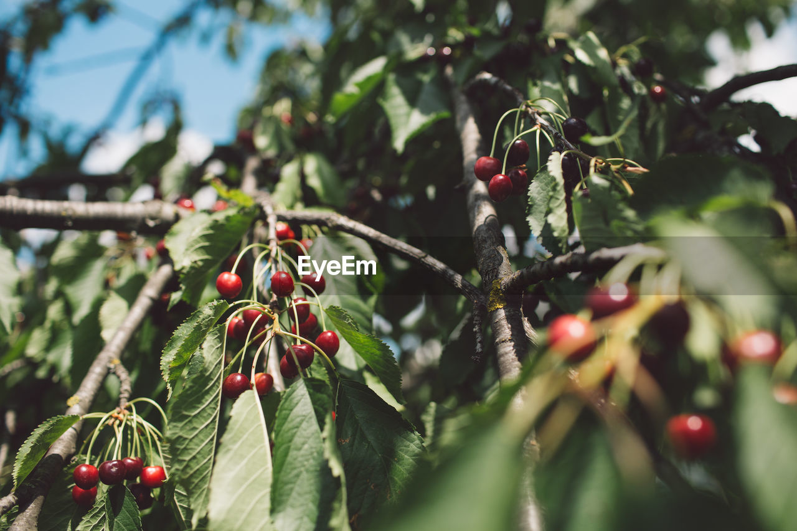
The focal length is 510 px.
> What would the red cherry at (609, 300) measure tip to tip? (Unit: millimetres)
21 mm.
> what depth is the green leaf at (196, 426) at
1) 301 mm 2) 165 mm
1
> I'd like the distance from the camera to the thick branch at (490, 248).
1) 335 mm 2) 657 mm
1
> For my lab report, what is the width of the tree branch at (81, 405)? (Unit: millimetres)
14 mm.
